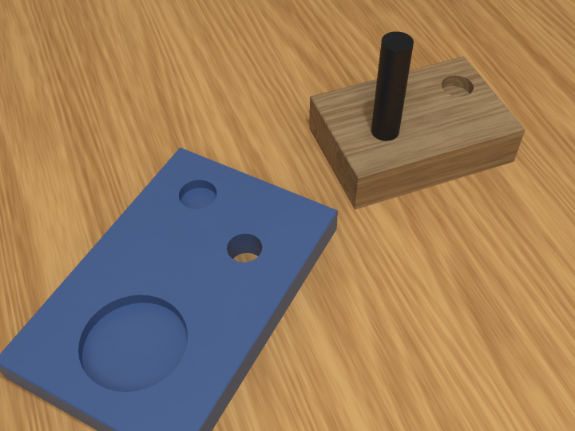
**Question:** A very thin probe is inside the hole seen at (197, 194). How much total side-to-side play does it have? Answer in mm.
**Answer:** around 16mm

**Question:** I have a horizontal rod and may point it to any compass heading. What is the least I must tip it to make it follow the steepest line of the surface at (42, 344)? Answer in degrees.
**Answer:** around 0°

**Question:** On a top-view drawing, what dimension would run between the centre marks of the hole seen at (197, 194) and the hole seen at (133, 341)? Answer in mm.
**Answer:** around 69mm

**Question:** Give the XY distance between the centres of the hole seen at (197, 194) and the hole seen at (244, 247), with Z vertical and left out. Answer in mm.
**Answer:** around 34mm

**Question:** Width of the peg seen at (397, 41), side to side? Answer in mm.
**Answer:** around 12mm

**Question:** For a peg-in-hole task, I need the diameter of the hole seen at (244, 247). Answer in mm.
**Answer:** around 13mm

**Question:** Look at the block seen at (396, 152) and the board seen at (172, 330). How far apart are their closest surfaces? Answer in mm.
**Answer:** around 13mm

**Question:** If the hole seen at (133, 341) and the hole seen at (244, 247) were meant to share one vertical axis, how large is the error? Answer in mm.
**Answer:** around 54mm

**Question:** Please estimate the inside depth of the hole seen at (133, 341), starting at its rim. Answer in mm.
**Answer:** around 5mm

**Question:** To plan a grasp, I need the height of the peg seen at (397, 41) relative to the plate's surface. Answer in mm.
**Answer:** around 46mm

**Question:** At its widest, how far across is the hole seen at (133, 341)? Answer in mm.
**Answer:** around 38mm

